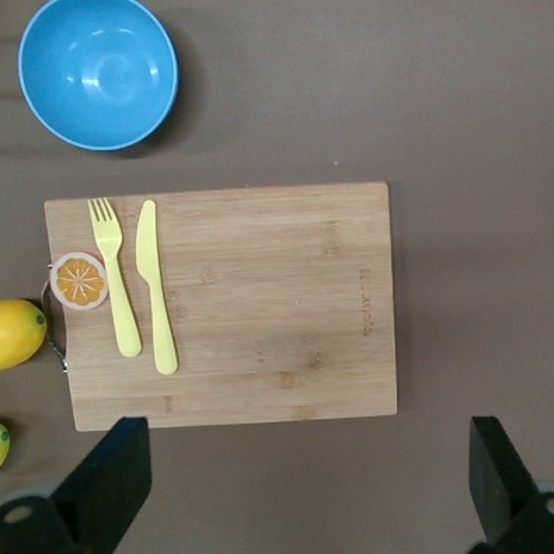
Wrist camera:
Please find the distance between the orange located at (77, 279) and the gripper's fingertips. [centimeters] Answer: I'd put it at 43.8 centimeters.
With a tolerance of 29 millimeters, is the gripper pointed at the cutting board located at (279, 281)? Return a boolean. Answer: false
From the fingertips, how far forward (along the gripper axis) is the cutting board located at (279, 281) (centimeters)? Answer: Close to 36.6 centimeters.
